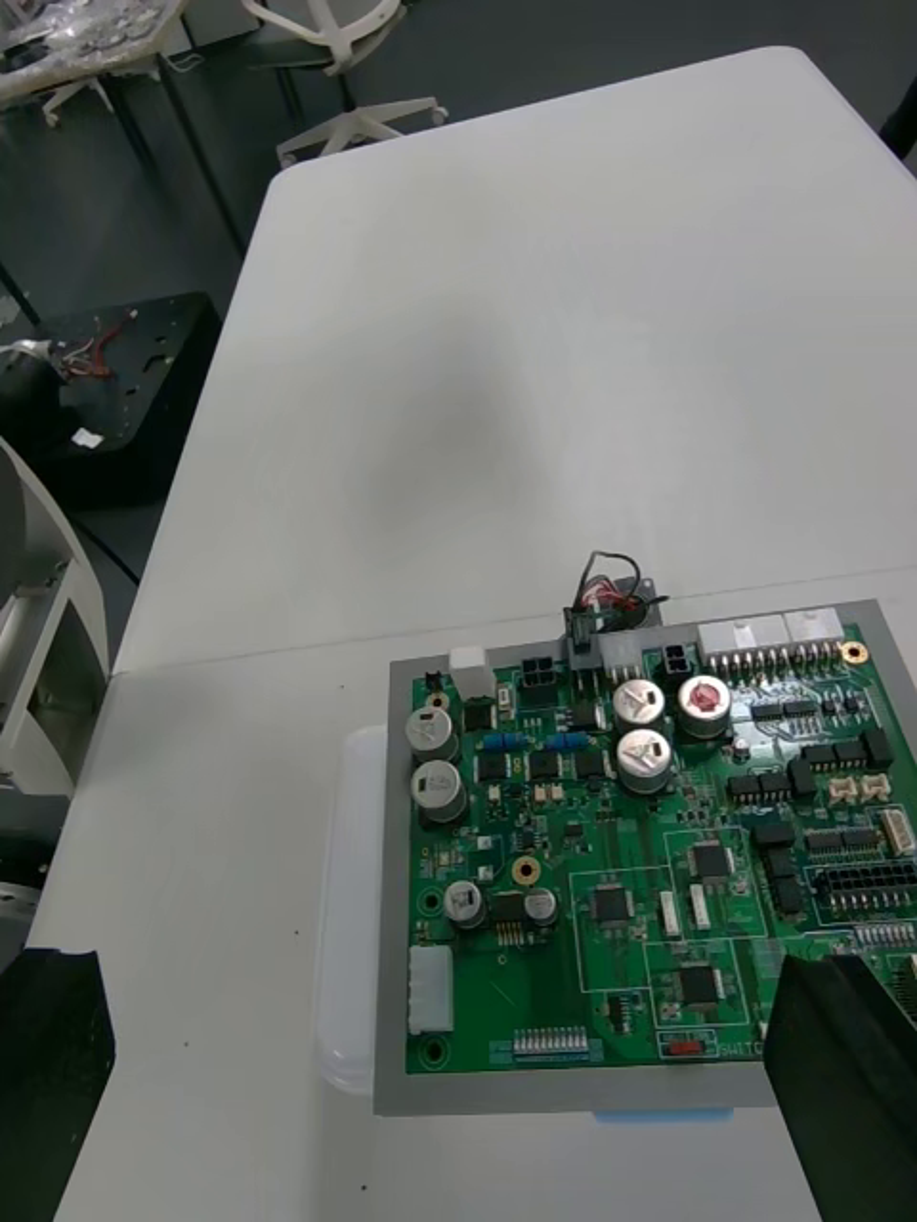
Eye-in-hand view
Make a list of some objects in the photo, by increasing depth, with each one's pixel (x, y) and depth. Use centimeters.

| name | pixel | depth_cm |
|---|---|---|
| gray flat tray | [726, 1083] | 20.8 |
| green circuit board | [585, 919] | 24.1 |
| white office chair | [54, 644] | 49.4 |
| black platform | [119, 442] | 173.9 |
| white office chair | [350, 31] | 239.6 |

